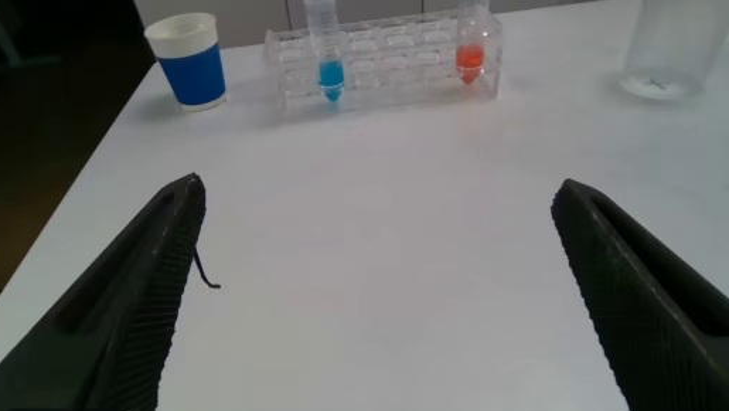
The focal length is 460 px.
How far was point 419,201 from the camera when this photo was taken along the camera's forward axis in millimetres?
373

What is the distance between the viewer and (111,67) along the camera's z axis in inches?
106.43

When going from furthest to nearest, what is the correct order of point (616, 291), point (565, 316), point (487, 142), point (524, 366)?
1. point (487, 142)
2. point (565, 316)
3. point (524, 366)
4. point (616, 291)

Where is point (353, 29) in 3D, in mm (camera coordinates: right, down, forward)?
(-13, -193, 500)

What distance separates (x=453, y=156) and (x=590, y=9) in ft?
1.329

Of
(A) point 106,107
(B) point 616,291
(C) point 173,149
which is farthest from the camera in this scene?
(A) point 106,107

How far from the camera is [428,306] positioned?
0.297 m

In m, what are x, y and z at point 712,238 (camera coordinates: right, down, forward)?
(0.237, 0.023, 0.324)

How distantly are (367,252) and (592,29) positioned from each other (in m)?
0.473

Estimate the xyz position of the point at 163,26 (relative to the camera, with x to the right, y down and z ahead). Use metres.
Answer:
(-0.227, -0.202, 0.502)

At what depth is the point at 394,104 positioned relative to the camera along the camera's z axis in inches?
19.39

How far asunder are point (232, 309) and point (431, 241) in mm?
149

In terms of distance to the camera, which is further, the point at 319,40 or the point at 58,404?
the point at 319,40

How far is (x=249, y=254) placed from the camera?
344 mm

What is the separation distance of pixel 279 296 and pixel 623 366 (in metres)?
0.248

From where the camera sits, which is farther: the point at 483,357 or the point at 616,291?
the point at 483,357

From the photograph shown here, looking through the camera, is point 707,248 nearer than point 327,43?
Yes

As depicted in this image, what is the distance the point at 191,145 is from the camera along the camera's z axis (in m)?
0.468

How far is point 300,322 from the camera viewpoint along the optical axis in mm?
295

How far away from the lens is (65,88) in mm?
2533

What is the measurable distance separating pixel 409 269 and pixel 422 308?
33 millimetres

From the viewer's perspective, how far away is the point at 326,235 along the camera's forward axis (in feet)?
1.156

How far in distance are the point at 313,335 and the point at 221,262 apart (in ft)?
0.328
